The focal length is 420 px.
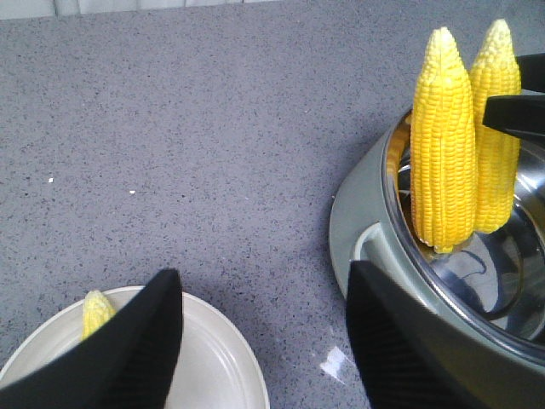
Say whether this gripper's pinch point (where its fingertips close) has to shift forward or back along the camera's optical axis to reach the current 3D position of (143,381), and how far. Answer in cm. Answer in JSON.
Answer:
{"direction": "back", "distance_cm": 3.7}

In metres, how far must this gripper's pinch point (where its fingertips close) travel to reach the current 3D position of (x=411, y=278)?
0.194

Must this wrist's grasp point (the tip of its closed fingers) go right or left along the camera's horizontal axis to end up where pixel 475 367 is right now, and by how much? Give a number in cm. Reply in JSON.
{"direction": "right", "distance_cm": 3.4}

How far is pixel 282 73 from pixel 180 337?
0.465 meters

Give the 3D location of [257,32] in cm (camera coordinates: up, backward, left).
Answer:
(20.5, -56.9, 0.9)

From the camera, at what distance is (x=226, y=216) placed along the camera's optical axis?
0.421 m

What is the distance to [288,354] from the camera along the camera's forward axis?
0.366 meters

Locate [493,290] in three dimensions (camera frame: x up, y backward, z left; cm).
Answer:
(-9.9, -39.8, -21.4)

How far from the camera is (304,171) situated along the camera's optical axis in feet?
1.538

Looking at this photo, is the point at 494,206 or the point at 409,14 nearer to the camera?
the point at 494,206

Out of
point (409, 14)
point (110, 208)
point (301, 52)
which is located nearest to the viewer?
point (110, 208)

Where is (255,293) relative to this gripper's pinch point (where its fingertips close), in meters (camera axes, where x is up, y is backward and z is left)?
(-0.069, -0.266, 0.009)

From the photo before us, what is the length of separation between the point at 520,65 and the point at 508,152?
7.2cm

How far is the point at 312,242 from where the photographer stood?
426 millimetres

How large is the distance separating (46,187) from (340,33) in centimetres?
43.4

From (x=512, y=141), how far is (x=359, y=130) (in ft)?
0.632

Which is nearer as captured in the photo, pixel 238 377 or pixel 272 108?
pixel 238 377

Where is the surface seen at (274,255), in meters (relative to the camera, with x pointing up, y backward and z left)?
(-0.068, -0.410, -0.010)

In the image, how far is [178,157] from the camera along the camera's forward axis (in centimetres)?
44.5

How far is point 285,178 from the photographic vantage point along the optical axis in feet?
1.506

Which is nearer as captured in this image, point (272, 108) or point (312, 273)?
point (312, 273)

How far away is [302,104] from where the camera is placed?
1.705ft

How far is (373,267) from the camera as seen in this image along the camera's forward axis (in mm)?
113

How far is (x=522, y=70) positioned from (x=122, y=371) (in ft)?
1.270

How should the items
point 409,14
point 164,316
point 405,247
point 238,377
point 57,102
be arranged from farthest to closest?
1. point 409,14
2. point 57,102
3. point 238,377
4. point 405,247
5. point 164,316

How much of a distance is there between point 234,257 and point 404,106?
31.3 centimetres

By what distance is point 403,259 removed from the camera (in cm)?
28.7
